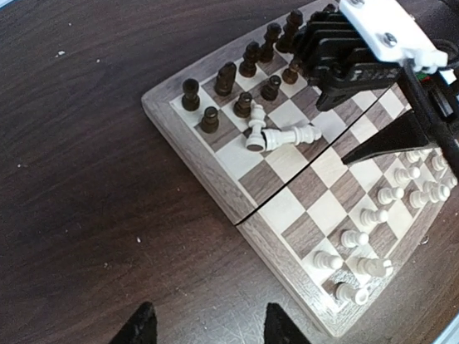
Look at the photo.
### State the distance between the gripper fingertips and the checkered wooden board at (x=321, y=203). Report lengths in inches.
6.7

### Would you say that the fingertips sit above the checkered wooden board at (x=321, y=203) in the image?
no

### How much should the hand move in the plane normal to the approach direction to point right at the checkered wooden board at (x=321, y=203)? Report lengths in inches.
right 3.8; down 1.3

